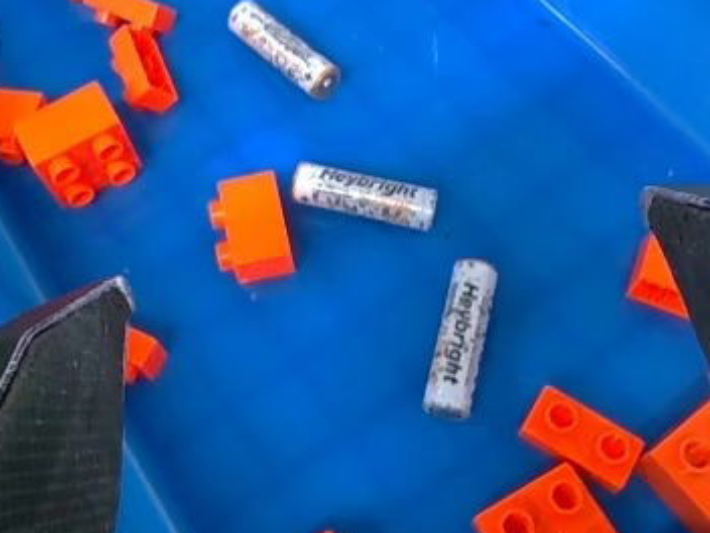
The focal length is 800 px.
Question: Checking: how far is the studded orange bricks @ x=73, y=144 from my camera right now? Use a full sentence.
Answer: From the lens, the studded orange bricks @ x=73, y=144 are about 23.3 centimetres away.

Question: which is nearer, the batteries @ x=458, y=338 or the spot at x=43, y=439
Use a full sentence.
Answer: In the comparison between the batteries @ x=458, y=338 and the spot at x=43, y=439, the closer to the camera is the spot at x=43, y=439.

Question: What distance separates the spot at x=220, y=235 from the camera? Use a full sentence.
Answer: The distance between the camera and the spot at x=220, y=235 comes out to 24.4 centimetres.

